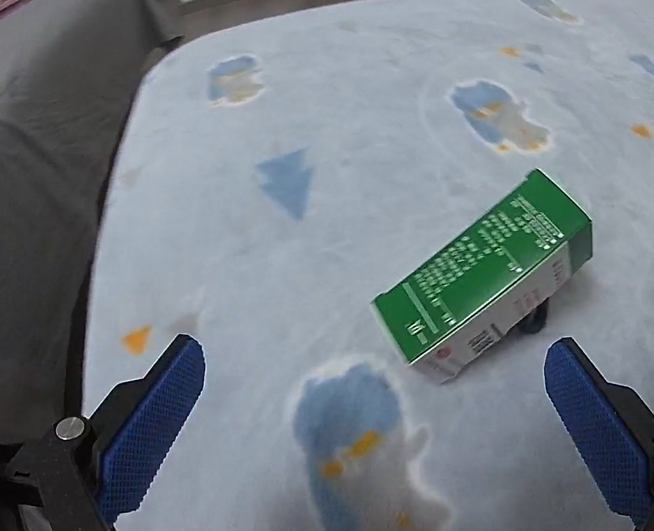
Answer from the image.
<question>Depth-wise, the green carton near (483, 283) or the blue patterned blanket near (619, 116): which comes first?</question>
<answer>The green carton.</answer>
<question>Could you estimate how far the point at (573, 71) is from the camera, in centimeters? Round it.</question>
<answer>28 cm.</answer>
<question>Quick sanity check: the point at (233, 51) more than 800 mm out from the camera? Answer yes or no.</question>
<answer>No.</answer>
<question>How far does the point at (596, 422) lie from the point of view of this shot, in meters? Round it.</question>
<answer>0.08 m.</answer>
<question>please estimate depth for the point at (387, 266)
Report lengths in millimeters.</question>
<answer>201 mm.</answer>
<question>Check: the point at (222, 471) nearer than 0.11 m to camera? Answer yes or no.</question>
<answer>No.</answer>
